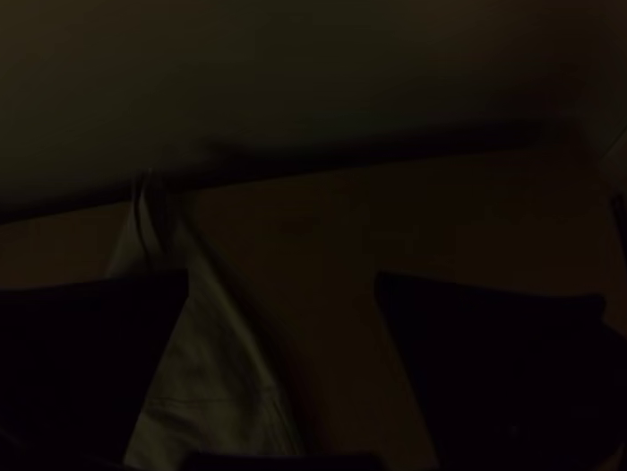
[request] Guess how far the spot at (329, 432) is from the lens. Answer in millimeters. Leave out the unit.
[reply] 166
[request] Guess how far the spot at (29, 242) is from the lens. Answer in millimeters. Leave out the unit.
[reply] 214
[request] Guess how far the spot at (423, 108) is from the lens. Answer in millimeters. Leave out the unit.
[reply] 212
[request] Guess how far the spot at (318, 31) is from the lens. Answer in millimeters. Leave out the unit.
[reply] 137
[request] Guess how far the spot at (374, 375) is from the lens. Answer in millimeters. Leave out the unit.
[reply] 176
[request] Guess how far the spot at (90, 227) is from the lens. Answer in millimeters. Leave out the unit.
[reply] 215
